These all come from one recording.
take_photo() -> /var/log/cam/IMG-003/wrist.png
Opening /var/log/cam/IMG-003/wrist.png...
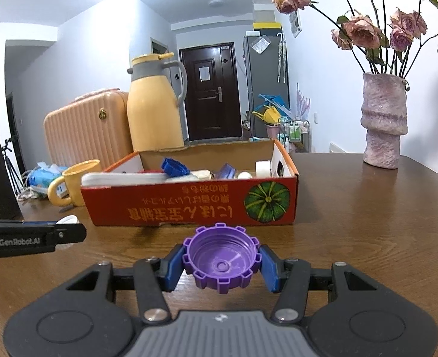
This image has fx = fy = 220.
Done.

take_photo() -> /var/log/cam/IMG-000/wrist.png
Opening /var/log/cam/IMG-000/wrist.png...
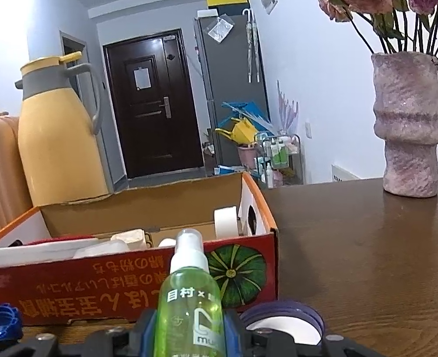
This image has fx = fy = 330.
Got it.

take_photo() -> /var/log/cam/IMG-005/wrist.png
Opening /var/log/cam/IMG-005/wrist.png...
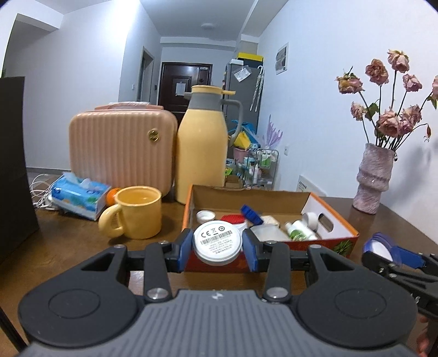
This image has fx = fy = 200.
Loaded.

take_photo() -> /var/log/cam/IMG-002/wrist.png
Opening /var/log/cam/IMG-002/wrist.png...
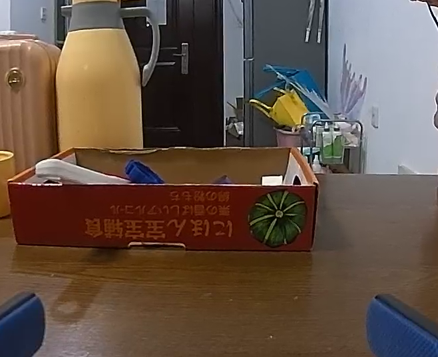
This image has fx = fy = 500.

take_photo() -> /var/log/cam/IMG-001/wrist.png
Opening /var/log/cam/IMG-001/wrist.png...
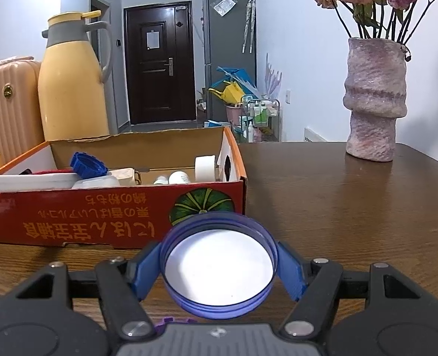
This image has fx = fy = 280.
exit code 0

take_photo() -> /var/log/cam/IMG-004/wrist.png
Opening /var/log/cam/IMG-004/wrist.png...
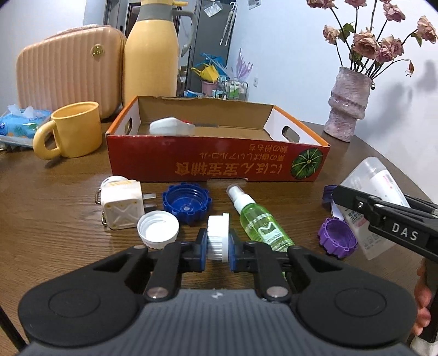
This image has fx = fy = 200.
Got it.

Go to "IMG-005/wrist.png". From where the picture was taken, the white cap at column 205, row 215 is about 46.4 cm away.
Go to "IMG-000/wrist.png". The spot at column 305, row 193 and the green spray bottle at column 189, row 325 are 48.4 cm apart.
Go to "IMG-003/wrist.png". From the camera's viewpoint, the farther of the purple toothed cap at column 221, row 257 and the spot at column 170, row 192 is the spot at column 170, row 192.
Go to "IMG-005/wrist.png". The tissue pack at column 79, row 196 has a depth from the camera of 37.9 cm.
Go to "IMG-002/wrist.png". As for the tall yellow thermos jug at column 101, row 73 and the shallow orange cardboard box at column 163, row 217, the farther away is the tall yellow thermos jug.
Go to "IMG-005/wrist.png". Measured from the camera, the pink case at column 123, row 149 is 47.3 cm away.
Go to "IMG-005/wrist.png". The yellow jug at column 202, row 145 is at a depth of 49.8 cm.
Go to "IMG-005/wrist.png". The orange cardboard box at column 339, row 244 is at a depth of 31.3 cm.
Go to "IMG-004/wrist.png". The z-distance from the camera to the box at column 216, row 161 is 26.7 cm.
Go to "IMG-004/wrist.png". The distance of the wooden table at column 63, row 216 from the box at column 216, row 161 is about 21.0 cm.
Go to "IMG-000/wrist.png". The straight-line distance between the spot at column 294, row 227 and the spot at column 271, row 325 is 20.8 cm.
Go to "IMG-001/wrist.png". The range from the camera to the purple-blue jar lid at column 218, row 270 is 13.1 cm.
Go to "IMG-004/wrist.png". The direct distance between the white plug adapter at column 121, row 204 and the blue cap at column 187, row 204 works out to 7.9 cm.
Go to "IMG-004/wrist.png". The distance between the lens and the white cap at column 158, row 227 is 19.1 cm.
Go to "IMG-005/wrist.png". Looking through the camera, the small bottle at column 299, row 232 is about 40.2 cm away.
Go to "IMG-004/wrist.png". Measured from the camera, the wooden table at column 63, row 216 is 19.2 cm away.
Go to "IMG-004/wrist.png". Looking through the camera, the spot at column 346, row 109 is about 51.9 cm away.
